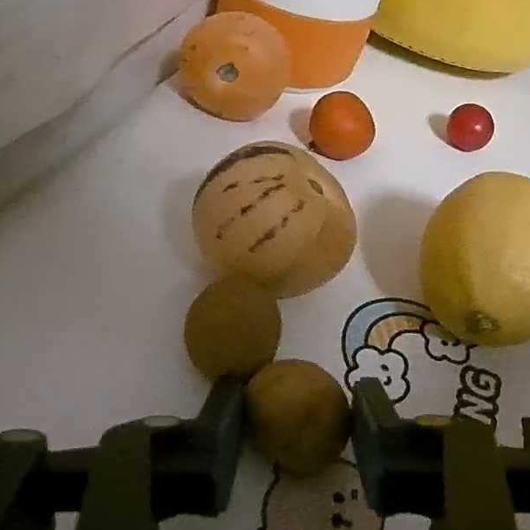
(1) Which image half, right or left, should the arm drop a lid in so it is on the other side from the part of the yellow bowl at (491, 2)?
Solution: Left
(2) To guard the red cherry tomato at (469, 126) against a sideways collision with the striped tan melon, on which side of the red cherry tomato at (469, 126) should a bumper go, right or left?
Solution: Left
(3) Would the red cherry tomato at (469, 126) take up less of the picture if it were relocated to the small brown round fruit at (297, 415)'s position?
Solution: No
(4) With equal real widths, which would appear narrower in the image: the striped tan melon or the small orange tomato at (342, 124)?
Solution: The small orange tomato
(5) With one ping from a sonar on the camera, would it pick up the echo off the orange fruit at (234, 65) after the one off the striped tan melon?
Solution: Yes
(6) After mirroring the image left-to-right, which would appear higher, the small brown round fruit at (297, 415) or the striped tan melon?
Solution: The striped tan melon
